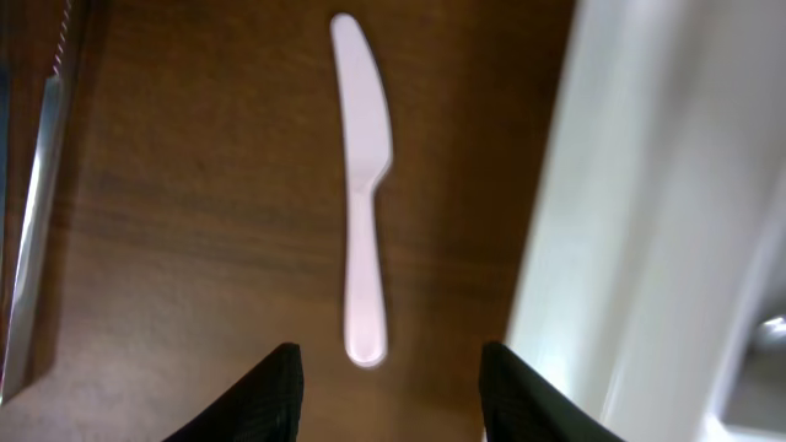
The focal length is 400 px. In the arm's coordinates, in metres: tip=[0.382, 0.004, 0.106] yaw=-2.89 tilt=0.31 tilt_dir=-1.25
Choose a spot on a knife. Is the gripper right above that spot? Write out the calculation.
Knife: pixel (364, 104)
Going straight down, the gripper lands at: (397, 255)
Error right in the picture ~ -0.018 m
Error up in the picture ~ 0.076 m
Picture right, in the arm's axes = (cos(yaw), sin(yaw)) = (cos(-2.89), sin(-2.89)) = (-0.969, -0.249)
Picture up, in the arm's axes = (-sin(yaw), cos(yaw)) = (0.249, -0.969)
Move = error right * picture right + error up * picture up = -0.018 * (-0.969, -0.249) + 0.076 * (0.249, -0.969) = (0.036, -0.069) m
New position = tip + move = (0.382, 0.004) + (0.036, -0.069) = (0.418, -0.065) m
Length of the move = sqrt(0.036**2 + (-0.069)**2) = 0.078 m
Lined up (within 0.02 m)? 0.078 >= 0.02, so no
